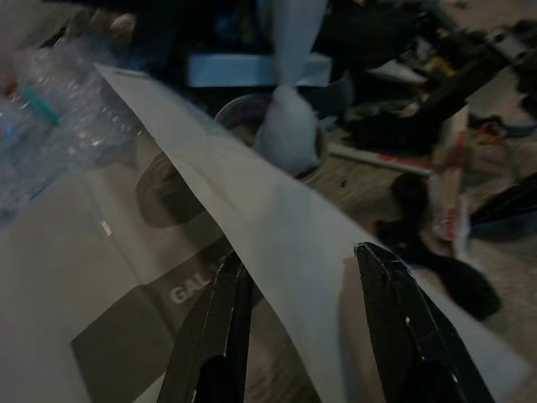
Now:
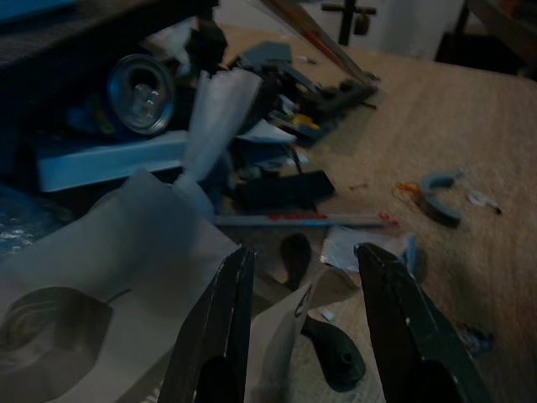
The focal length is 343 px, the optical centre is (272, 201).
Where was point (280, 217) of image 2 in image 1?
[392, 156]
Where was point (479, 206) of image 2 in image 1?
out of view
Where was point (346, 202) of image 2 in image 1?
[468, 158]
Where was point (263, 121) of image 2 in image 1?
[394, 61]
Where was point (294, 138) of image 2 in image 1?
[421, 81]
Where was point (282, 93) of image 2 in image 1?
[421, 35]
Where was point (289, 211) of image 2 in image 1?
[403, 154]
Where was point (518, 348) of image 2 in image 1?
out of view
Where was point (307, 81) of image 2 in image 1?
[453, 24]
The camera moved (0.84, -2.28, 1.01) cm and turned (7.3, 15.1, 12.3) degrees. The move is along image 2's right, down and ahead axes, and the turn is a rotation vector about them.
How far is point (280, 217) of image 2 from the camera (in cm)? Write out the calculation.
In image 1: (392, 156)
Lens distortion: small
With the camera's turn undone = (392, 156) rotated by (-7.3, -15.1, -12.3) degrees = (290, 187)
Parallax in y = 187 - 217 = -30 px
Pixels from centre = 187 - 201 = -14 px
Depth = (focal length · move down - pixels from centre · move ahead) / parallax = (343 · (-2.28) - (-14) · 1.01) / (-30) = (-782.04 - (-14.14)) / (-30) = -767.9 / (-30) = 25.6 cm
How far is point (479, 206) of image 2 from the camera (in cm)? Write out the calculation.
In image 1: out of view, so can't triangulate
Estimated depth ≈ 29.6 cm
